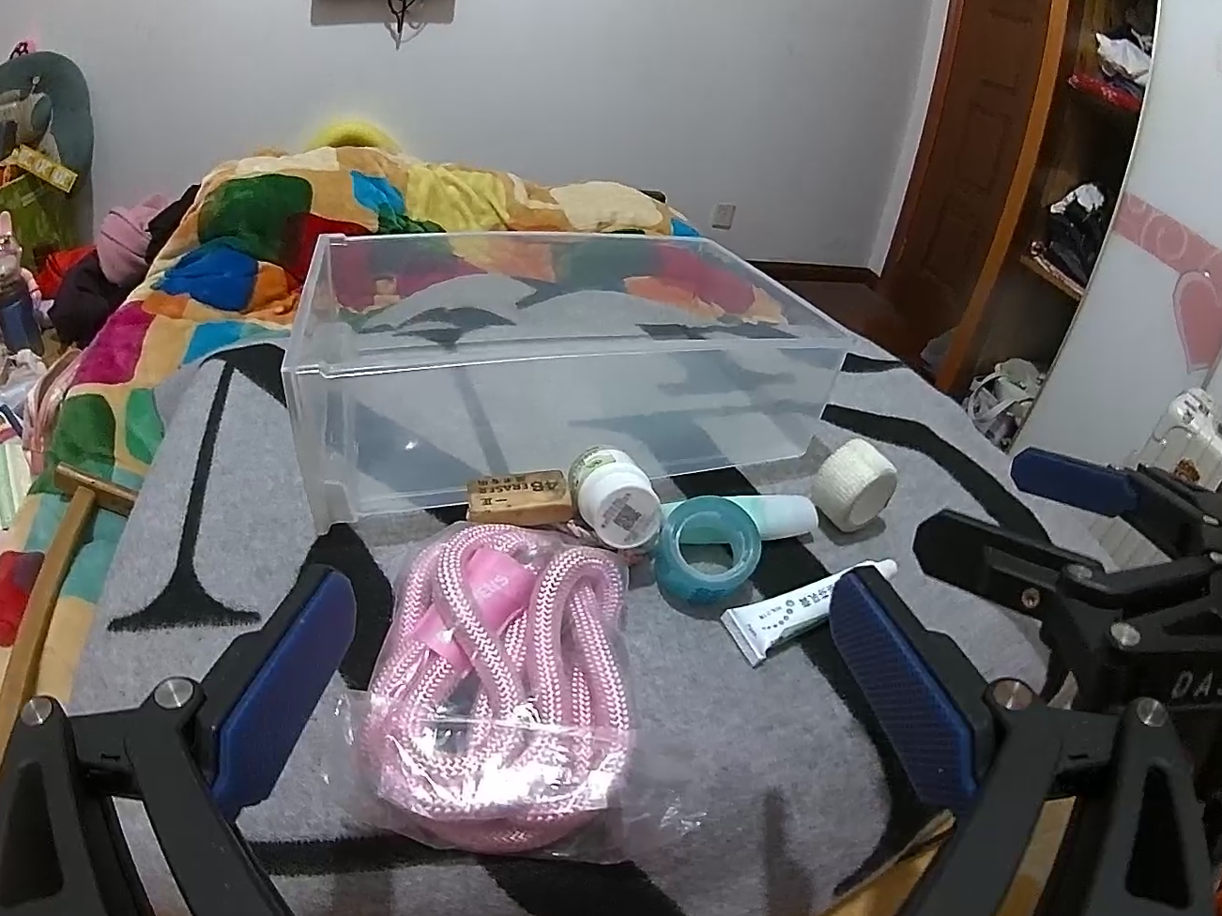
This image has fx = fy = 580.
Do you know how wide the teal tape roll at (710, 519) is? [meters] 0.038 meters.
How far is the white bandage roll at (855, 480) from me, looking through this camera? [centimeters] 23.4 centimeters.
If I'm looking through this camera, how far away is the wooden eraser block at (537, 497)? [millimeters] 220 millimeters.
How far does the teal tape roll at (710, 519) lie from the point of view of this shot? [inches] 8.6 inches.
